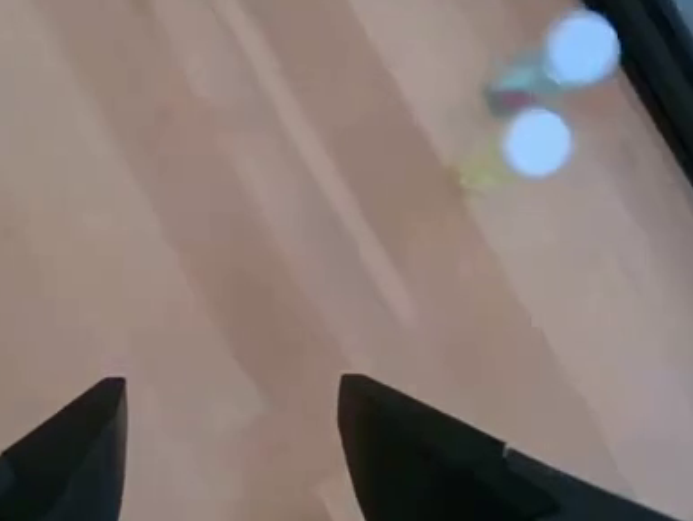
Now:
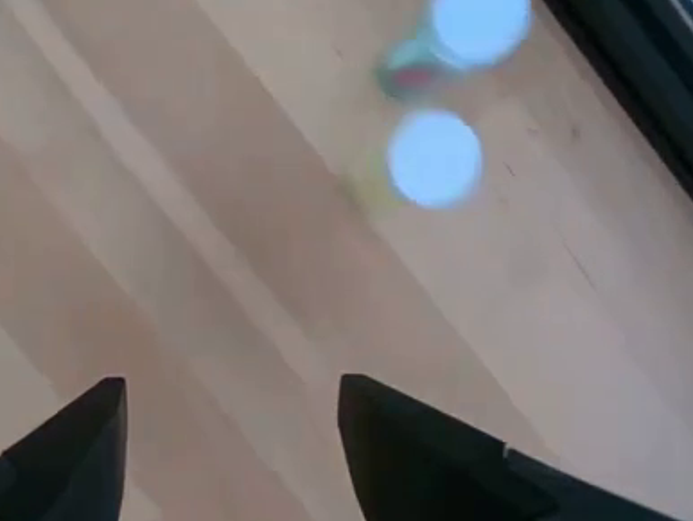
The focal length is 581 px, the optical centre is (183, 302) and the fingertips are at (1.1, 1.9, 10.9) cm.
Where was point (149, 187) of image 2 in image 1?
[306, 157]
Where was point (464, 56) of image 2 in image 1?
[564, 73]
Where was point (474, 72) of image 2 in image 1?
[570, 89]
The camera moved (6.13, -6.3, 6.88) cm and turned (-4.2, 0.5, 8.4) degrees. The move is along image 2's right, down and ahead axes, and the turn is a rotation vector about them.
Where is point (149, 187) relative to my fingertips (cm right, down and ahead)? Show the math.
Match in image 1: (306, 157)
Lens distortion: small
Without the rotation = (306, 157) rotated by (4.2, -0.5, -8.4) degrees = (277, 95)
Parallax in x = 277 − 149 = 128 px
Pixels from centre = 277 − 183 = 94 px
Depth = (focal length × move right − pixels from centre × move ahead) ÷ parallax = (581 × 6.13 − 94 × 6.88) ÷ 128 = (3561.53 − 646.72) ÷ 128 = 2914.81 ÷ 128 = 22.8 cm
Right of the camera = (x − centre x) × depth ÷ focal length = (149 − 183) × 22.8 ÷ 581 = -1.3 cm
Down from the camera = (y − centre y) × depth ÷ focal length = (187 − 302) × 22.8 ÷ 581 = -4.5 cm
From the fingertips = (right, down, depth) − fingertips = (-1.3, -4.5, 22.8) − (1.1, 1.9, 10.9) = (-2.4, -6.4, 11.9) cm
Between the fingers? no
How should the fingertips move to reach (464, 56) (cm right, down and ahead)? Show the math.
Match in image 1: (564, 73)
Lens distortion: small
Without the rotation = (564, 73) rotated by (4.2, -0.5, -8.4) degrees = (529, -32)
Parallax in y = -32 − 56 = -88 px
Pixels from centre = -32 − 302 = -334 px
Depth = (focal length × move down − pixels from centre × move ahead) ÷ parallax = (581 × (-6.3) − (-334) × 6.88) ÷ (-88) = (-3660.3 − (-2297.92)) ÷ (-88) = -1362.38 ÷ (-88) = 15.5 cm
Right of the camera = (x − centre x) × depth ÷ focal length = (464 − 183) × 15.5 ÷ 581 = 7.5 cm
Down from the camera = (y − centre y) × depth ÷ focal length = (56 − 302) × 15.5 ÷ 581 = -6.6 cm
From the fingertips = (right, down, depth) − fingertips = (7.5, -6.6, 15.5) − (1.1, 1.9, 10.9) = (6.4, -8.5, 4.6) cm
Between the fingers? no
